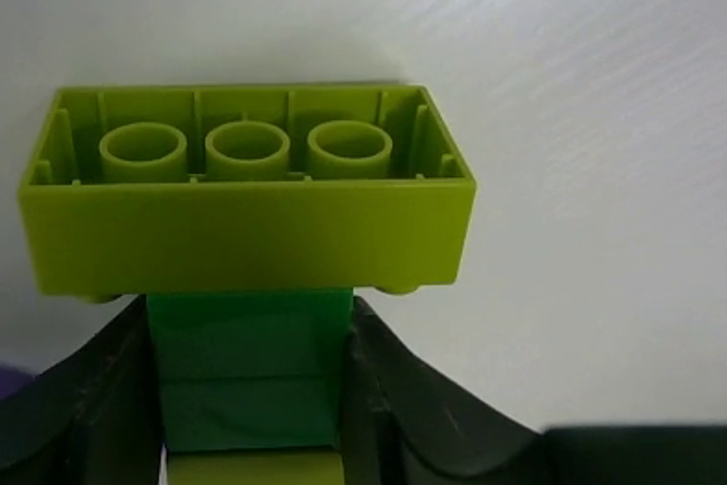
Prompt: If a spotlight crossed the photo starting at the right edge, would it light the yellow-green brick at (248, 210) after or before lighting the centre?
Response: after

Prompt: Suppose a robot must pull the yellow-green brick at (248, 210), not push it, so it ends up further off-centre in the image. Which side of the yellow-green brick at (248, 210) should the gripper hold, right or left?
Response: left

